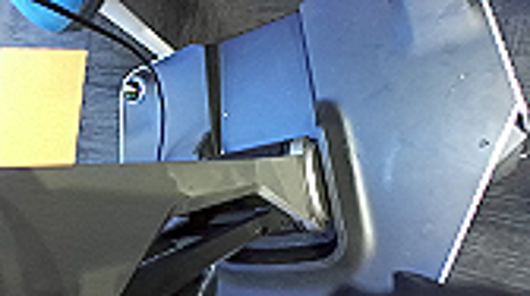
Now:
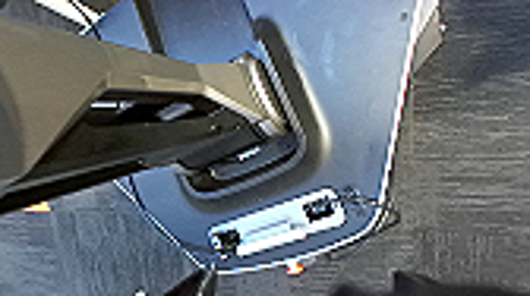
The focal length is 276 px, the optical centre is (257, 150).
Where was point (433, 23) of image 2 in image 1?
[515, 154]
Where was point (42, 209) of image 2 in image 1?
hidden
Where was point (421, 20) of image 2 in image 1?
[503, 151]
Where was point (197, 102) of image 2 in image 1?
[247, 201]
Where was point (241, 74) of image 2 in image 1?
[297, 168]
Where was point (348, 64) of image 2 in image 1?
[410, 175]
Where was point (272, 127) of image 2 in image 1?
[315, 224]
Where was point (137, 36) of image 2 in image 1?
[198, 83]
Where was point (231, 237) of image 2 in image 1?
out of view
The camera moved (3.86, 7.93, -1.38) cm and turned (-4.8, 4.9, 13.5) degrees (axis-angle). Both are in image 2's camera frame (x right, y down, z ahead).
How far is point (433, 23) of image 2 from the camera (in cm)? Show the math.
Match in image 1: (515, 154)
Lens distortion: small
Corrected for the turn = (515, 154) rotated by (4.8, -4.9, -13.5) degrees = (468, 77)
Disparity in y = 77 - 23 = 54 px
Pixels from centre = 77 - 150 = -73 px
Depth = (focal length × move down - pixels from centre × move ahead) / disparity = (276 × 7.93 - (-73) × (-1.38)) / 54 = (2188.68 - 100.74) / 54 = 2087.94 / 54 = 38.7 cm
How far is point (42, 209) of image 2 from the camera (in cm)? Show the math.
Match in image 1: hidden, so can't triangulate
Depth ≈ 103.1 cm
